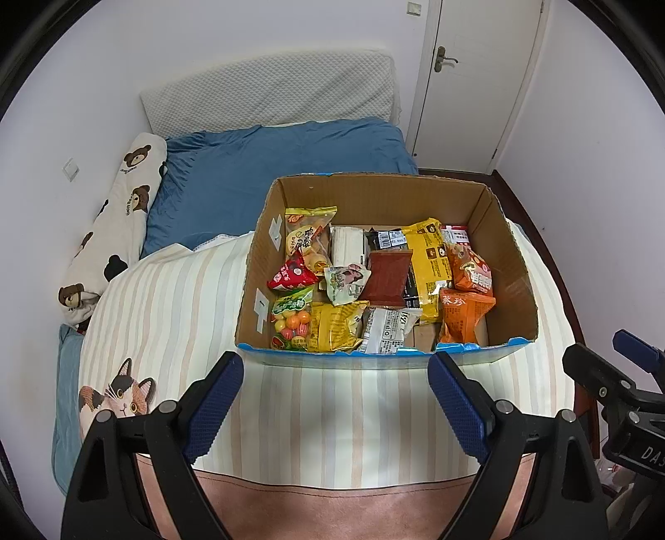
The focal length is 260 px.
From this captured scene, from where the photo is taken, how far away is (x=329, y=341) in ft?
1.03

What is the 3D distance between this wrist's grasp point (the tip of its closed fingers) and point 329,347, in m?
0.19

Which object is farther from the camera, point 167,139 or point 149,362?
point 167,139

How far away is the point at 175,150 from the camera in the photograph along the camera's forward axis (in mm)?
1104

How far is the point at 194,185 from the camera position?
3.247 feet

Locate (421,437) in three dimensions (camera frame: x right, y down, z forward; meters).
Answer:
(0.114, 0.196, 0.279)

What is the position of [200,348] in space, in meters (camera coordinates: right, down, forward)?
(-0.196, 0.090, 0.333)

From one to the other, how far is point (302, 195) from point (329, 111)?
117.1 centimetres

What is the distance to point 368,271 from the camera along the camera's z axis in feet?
1.12

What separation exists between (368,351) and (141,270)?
441mm

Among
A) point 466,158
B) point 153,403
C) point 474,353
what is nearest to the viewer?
point 474,353

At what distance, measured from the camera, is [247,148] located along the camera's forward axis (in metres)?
1.09

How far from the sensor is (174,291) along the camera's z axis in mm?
369

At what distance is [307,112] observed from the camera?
3.883 ft

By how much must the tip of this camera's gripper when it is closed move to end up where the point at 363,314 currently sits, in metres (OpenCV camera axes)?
(0.039, 0.001, 0.204)

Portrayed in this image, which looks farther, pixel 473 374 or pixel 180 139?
pixel 180 139

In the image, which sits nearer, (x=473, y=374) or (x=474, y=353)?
(x=474, y=353)

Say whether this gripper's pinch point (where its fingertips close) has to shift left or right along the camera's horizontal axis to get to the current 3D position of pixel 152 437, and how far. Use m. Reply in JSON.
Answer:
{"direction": "left", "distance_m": 0.057}

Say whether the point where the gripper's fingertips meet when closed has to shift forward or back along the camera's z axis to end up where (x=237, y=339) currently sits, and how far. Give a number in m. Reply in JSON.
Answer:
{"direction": "forward", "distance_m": 0.122}

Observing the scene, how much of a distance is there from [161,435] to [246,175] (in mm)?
1133

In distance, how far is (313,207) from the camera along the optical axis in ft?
1.30

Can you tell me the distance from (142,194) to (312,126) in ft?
3.05

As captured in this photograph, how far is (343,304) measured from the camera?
32.4 cm

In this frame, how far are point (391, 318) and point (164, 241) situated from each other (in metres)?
0.95

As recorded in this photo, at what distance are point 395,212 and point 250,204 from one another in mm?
709

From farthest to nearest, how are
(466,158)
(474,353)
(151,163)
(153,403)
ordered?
(466,158) → (151,163) → (153,403) → (474,353)

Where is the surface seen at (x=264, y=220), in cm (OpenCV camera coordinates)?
(-9.6, -9.2, 33.6)
